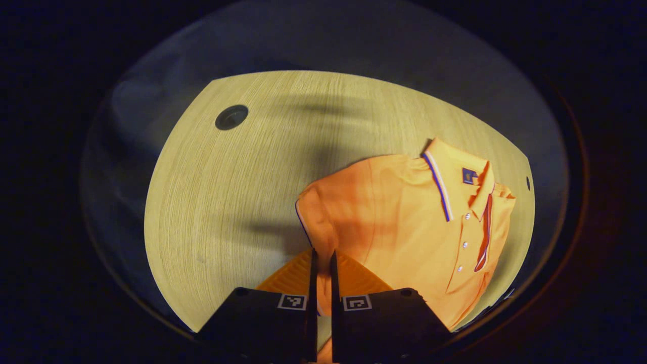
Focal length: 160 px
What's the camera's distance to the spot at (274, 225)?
0.160 m
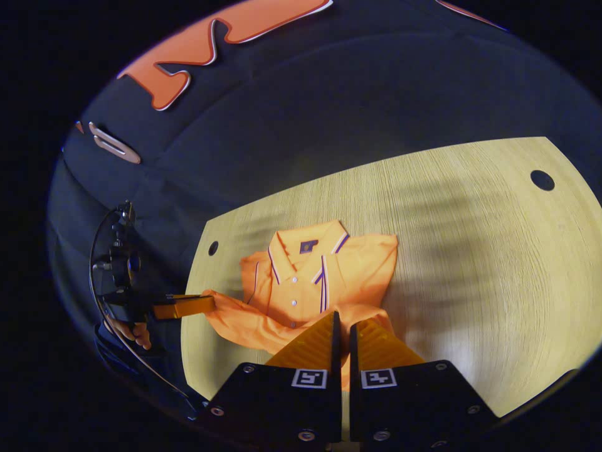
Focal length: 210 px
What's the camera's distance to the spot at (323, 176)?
0.449 m
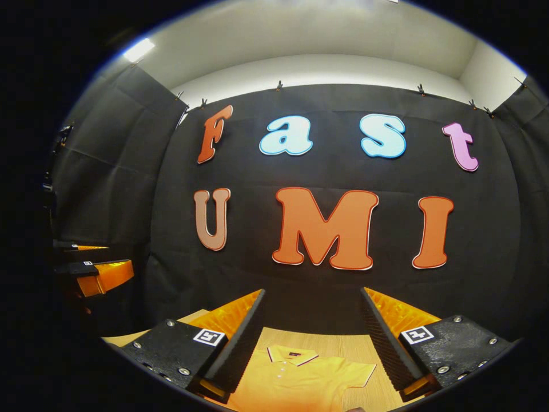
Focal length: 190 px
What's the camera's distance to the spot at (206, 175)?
0.773 m
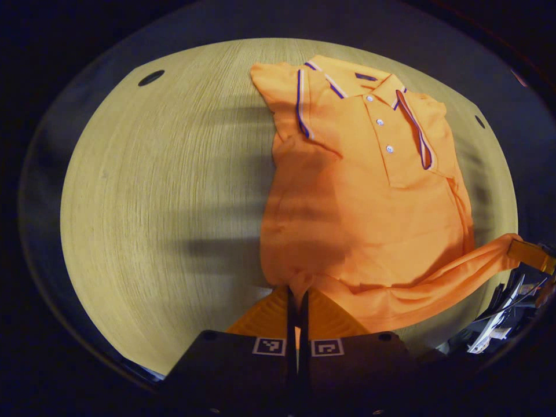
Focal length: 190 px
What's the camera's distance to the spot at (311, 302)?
0.107 m
